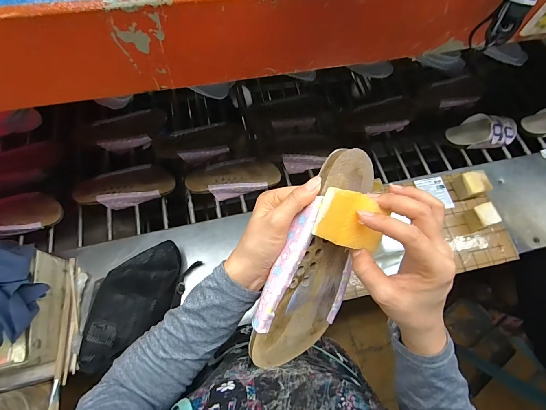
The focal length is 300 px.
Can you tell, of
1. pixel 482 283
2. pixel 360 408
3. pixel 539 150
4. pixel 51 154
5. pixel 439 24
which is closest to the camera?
pixel 360 408

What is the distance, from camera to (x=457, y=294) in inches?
55.07

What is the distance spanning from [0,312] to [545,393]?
1424 mm

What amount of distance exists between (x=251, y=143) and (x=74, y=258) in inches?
19.64

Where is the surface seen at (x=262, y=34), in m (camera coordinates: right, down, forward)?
(-0.011, -0.180, 0.313)

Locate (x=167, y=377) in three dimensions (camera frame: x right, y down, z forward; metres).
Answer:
(-0.109, 0.179, 0.306)

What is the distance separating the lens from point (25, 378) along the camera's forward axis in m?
0.55

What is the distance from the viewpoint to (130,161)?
80.0 cm

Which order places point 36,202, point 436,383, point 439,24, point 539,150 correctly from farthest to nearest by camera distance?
point 539,150 → point 36,202 → point 439,24 → point 436,383

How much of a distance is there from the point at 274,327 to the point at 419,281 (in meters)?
0.14

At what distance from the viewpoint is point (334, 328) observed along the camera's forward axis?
140.8 centimetres

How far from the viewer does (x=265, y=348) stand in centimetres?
28.6

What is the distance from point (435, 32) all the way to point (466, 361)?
135.1cm

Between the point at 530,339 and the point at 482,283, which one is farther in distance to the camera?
the point at 482,283

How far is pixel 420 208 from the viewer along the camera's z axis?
241mm

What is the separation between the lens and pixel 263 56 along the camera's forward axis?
33.6cm

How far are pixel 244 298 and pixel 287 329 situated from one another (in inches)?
2.06

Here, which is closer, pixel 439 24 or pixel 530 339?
pixel 439 24

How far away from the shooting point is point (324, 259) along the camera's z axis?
293 mm

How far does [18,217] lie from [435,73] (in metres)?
1.28

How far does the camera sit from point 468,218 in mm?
701

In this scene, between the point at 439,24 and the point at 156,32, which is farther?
the point at 439,24

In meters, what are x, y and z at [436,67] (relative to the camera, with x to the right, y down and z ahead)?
(0.558, -0.468, 1.009)
